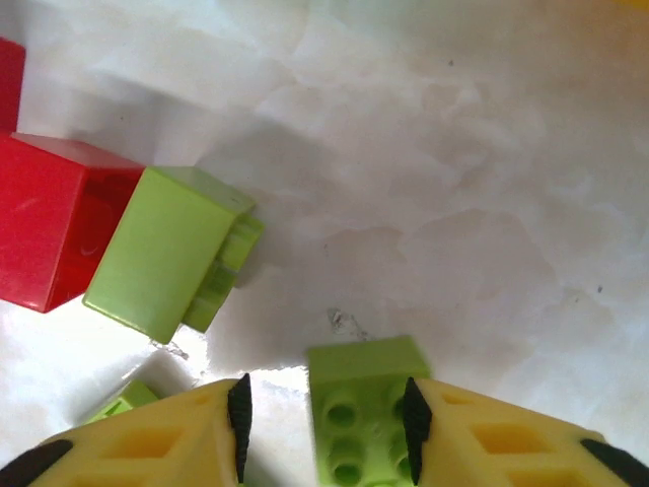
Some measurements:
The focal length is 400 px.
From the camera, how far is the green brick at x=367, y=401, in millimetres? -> 100
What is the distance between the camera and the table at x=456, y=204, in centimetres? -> 11.0
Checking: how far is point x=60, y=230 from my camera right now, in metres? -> 0.076
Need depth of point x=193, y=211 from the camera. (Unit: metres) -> 0.079
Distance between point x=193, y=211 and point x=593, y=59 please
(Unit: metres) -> 0.109
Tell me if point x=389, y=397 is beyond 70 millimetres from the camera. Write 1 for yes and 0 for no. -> 1
